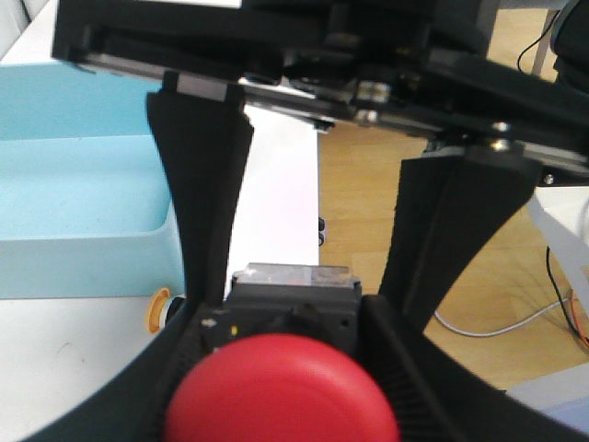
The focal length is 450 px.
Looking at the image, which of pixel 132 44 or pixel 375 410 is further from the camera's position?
pixel 132 44

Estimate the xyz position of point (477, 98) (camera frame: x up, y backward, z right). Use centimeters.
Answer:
(2.5, -11.2, 4.5)

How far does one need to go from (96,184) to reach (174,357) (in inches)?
18.59

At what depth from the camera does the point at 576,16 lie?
1.189 ft

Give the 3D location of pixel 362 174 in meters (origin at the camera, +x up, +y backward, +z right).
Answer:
(0.095, -1.623, 0.242)

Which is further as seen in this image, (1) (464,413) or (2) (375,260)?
(2) (375,260)

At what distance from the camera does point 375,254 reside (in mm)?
1403

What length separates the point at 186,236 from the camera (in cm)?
12.4

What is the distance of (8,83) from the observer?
1.682 ft

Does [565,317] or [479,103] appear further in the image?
[565,317]

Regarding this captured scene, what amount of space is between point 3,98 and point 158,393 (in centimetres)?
57.6

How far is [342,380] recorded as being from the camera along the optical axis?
0.070 m

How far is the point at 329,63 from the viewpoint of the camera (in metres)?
0.110

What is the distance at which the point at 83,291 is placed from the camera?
1.328 ft

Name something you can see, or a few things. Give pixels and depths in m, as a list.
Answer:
- red cap (281,391): 0.069 m

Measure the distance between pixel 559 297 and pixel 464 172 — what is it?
1.375 meters

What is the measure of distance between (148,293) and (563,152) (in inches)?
14.32

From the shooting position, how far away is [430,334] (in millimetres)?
1219
